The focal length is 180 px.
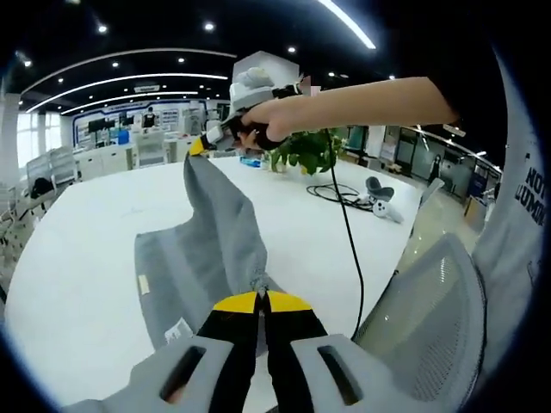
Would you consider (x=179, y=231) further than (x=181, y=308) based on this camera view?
Yes

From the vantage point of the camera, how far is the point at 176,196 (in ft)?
1.902

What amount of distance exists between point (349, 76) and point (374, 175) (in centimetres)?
361.0

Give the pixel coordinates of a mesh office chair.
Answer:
(430,319)

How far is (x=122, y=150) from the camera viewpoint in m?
1.858

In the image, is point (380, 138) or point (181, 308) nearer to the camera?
point (181, 308)

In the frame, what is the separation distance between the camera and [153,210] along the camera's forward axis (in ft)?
1.555

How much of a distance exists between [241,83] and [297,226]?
0.372 metres

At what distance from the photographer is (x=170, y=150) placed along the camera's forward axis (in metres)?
2.433

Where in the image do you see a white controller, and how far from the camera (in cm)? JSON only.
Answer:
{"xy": [386, 207], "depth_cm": 58.9}

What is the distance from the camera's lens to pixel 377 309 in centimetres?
25.2

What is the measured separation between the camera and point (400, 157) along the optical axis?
495.3 centimetres

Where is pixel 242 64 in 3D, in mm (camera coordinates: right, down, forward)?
(-623, -3213, 3087)

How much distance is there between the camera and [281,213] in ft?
1.801

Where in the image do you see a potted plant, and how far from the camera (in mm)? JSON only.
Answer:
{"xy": [306, 150], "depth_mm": 759}

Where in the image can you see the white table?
[77,259]

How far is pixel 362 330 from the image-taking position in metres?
0.215

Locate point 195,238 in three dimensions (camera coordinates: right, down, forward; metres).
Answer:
(-0.167, 0.065, 0.377)

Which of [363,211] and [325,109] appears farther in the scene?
[363,211]

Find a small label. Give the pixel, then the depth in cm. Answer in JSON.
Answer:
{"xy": [179, 329], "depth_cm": 18.9}

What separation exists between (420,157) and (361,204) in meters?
6.202

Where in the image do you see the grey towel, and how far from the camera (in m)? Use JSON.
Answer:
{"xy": [207, 253], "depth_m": 0.345}

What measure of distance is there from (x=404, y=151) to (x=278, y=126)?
22.137 feet
